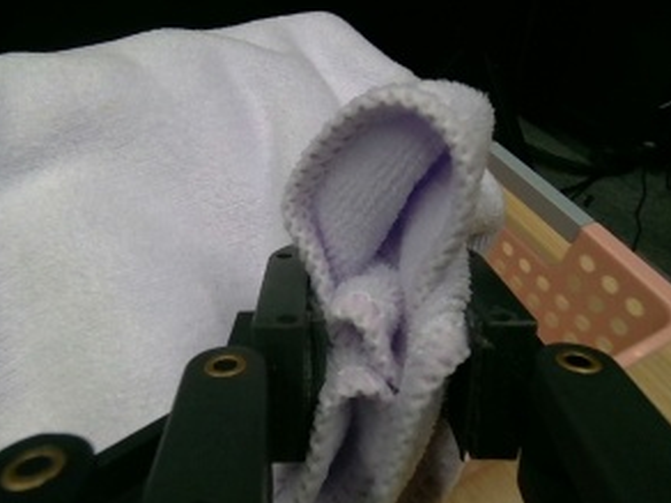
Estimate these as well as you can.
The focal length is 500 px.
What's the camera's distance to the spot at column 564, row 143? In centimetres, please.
Its depth is about 146.9 cm.

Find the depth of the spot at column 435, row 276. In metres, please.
I'd say 0.080 m.

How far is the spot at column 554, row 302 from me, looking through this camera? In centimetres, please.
I'd say 28.4 cm.

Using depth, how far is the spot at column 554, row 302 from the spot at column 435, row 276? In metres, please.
Around 0.232 m.

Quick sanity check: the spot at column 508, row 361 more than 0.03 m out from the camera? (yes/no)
yes

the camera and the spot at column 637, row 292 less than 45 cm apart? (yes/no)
yes

